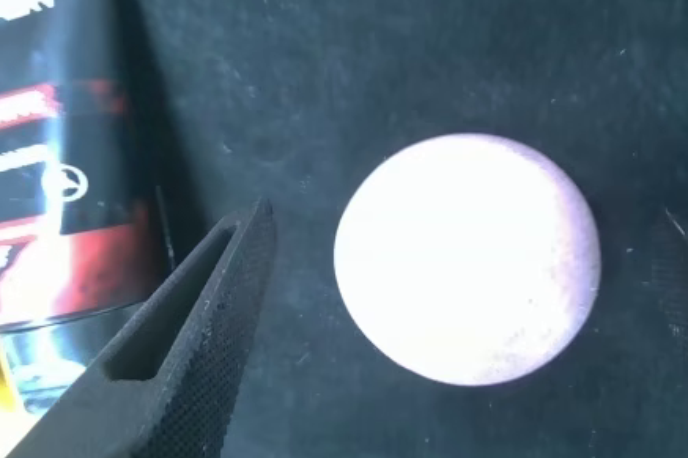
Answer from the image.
**Question:** If arms enter from the left and right edges of the photo and the nearer arm always does the grasp, should the left arm take the ball?
**Answer:** no

**Question:** In this photo, which edge of the tube faces toward the ball: right or left?
**Answer:** right

**Question:** If an object at the centre and the tube were listed from left to right, would the tube be listed after or before the centre object?
**Answer:** before

**Question:** If you index the photo as a matrix with rows counted from the top, does the ball sit in an earlier row than the tube?
**Answer:** no

